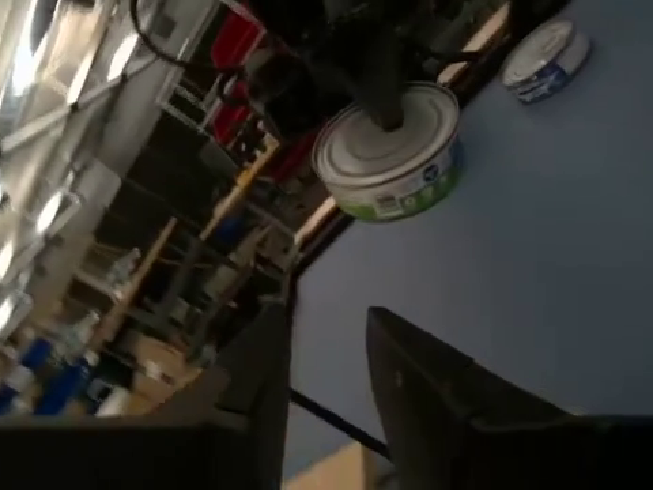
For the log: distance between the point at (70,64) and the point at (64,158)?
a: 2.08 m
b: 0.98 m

b

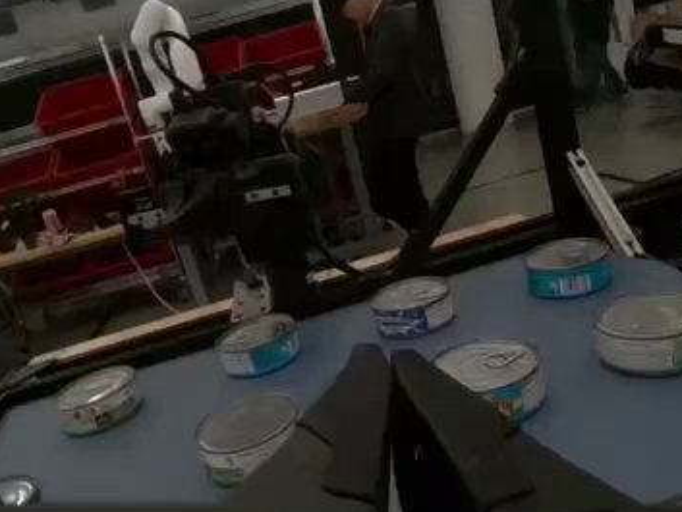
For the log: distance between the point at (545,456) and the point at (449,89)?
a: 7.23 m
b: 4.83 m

b

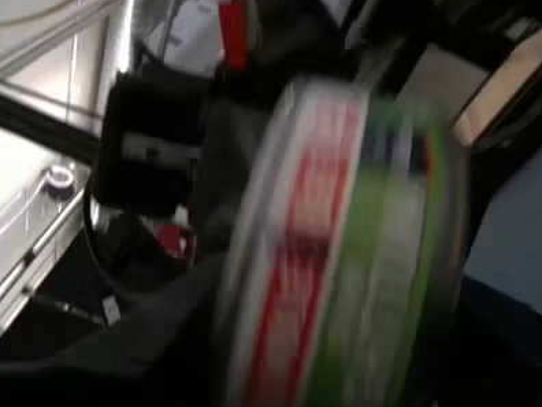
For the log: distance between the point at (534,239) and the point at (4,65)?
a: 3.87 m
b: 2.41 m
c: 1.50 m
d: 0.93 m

a

